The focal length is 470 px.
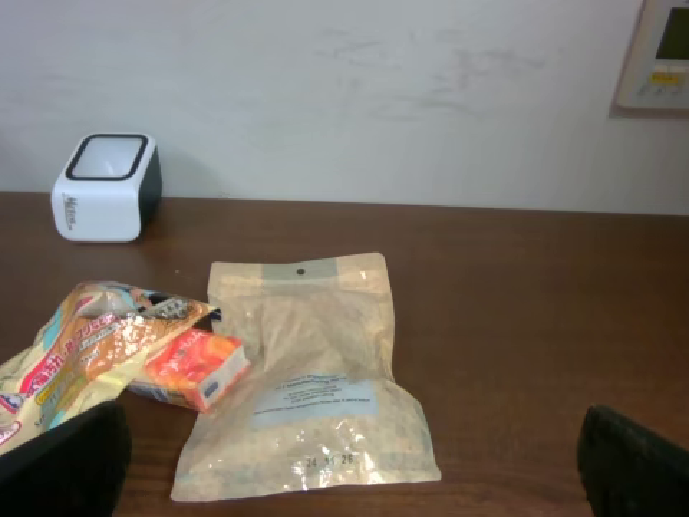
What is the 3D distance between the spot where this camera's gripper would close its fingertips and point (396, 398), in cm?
20.5

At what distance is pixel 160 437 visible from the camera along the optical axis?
0.964 ft

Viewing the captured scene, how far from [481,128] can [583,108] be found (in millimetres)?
128

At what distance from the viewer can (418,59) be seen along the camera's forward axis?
1.804 feet

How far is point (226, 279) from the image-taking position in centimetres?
40.6

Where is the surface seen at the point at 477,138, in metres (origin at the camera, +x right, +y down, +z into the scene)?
(0.172, -0.154, 0.596)

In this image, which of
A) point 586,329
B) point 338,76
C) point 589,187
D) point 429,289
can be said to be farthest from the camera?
point 589,187

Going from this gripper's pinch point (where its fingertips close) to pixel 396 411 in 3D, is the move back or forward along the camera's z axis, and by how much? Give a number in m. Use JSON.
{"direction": "forward", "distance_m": 0.188}

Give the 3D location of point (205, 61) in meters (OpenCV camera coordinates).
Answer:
(-0.164, -0.234, 0.552)

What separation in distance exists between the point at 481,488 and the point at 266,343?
169 millimetres

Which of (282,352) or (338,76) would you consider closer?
(282,352)

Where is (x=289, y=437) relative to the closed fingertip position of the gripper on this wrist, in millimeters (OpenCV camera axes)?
(-32, 65, 165)

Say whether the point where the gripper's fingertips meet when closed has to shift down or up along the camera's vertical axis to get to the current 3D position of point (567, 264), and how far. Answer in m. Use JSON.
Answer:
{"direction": "up", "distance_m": 0.027}

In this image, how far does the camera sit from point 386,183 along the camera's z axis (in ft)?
2.06

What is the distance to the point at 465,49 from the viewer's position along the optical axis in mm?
544

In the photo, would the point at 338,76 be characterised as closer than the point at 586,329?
No

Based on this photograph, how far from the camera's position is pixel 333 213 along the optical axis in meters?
0.60

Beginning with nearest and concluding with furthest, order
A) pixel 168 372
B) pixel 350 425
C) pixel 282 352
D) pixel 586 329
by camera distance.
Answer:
pixel 350 425
pixel 168 372
pixel 282 352
pixel 586 329

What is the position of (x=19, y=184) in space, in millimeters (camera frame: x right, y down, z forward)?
(-442, -101, 635)

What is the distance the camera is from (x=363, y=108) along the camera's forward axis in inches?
22.77

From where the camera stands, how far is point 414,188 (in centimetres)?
63.3

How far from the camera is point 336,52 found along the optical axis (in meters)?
0.55

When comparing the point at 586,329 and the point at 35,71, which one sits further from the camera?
the point at 35,71

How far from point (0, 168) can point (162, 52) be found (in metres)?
0.28

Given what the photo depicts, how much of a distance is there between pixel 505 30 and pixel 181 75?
0.39 metres

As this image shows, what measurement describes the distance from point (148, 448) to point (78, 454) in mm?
236

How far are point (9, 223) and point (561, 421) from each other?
2.007ft
